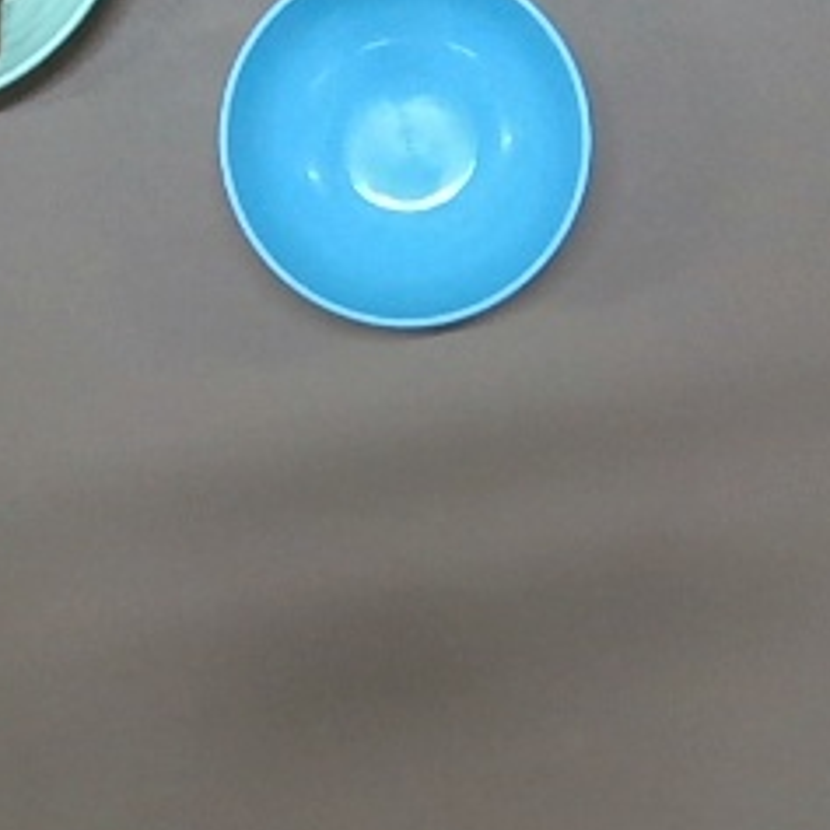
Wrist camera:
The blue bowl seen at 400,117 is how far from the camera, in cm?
52.9
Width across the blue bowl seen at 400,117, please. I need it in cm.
13.5
